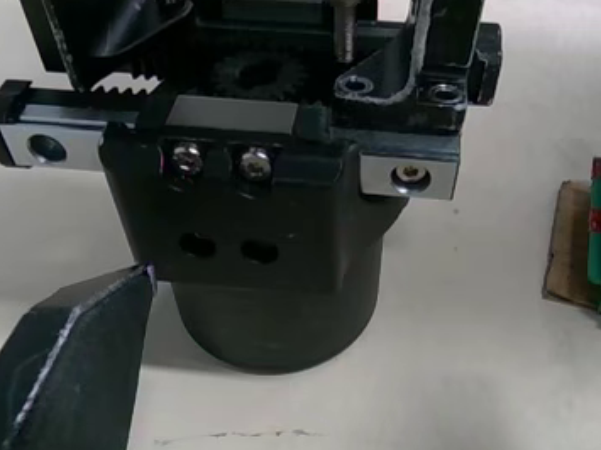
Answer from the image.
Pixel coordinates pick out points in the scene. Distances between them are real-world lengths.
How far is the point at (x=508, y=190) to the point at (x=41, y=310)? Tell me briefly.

Roughly 133 millimetres in a straight line.

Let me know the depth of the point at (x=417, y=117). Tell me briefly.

96 millimetres.

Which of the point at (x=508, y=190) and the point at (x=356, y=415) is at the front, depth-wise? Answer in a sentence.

It looks like the point at (x=356, y=415) is nearer.

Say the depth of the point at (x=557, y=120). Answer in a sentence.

The point at (x=557, y=120) sits about 196 millimetres away.

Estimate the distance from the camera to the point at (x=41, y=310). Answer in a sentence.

The point at (x=41, y=310) sits about 76 millimetres away.

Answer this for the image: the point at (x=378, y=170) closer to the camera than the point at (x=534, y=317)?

yes

